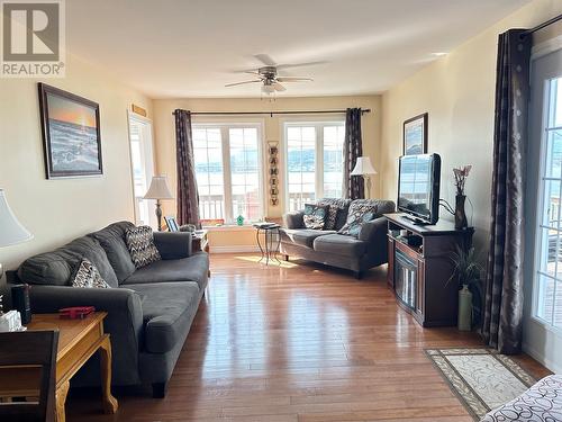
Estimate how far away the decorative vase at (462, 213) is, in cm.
323.6
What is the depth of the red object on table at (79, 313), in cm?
214.1
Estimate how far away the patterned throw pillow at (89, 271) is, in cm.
267.2
